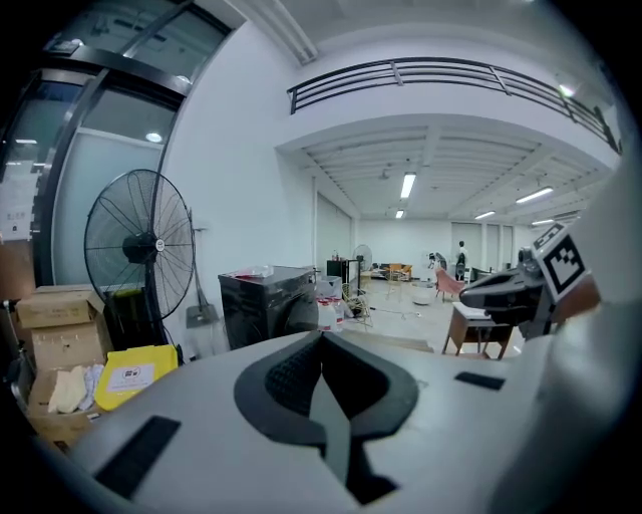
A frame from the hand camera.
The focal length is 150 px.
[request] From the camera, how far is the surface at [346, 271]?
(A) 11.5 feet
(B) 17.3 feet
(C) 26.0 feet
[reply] (A)
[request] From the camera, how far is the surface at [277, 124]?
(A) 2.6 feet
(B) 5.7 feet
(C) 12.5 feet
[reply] (B)
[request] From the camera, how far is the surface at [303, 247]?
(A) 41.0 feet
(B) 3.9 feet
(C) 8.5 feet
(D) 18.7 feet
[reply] (C)
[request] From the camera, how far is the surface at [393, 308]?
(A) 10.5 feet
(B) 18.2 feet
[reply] (A)
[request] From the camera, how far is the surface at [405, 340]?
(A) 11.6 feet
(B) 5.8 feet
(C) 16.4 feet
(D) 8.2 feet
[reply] (B)
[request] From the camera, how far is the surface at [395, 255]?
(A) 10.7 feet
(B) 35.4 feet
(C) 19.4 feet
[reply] (C)
